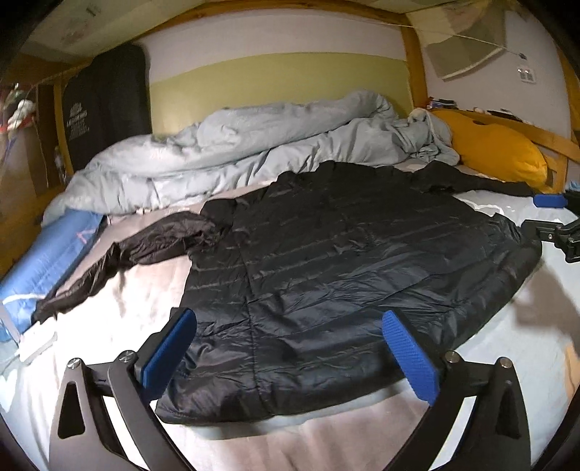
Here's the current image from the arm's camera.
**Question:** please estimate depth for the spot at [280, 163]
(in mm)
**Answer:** 656 mm from the camera.

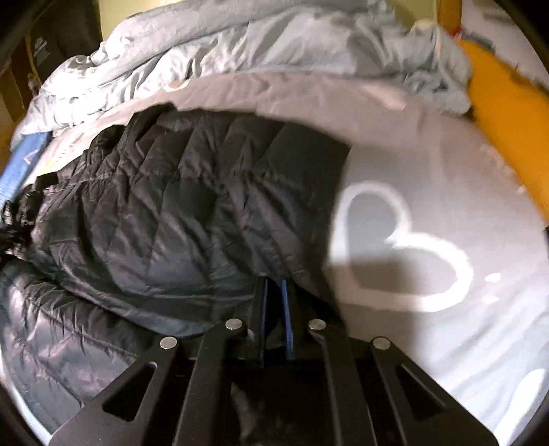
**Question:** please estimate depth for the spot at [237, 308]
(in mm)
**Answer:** 117 mm from the camera.

